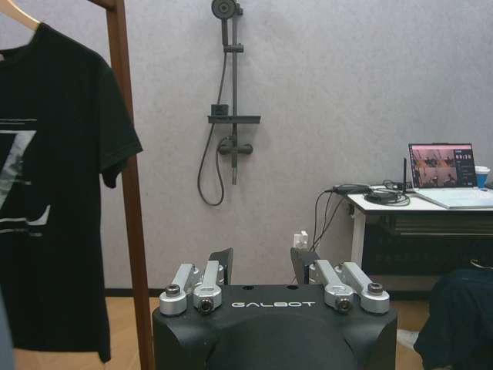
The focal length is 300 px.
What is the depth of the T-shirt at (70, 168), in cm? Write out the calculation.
Actual size: about 61.1 cm
Edge pixels: (70, 39), (70, 351)
Apparent size = 351 - 39 = 312 px
Distance = focal length * actual size / apparent size = 300 * 61.1 / 312 = 58.8 cm
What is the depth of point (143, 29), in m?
1.604
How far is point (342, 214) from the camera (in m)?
1.780
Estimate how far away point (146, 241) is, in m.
1.836
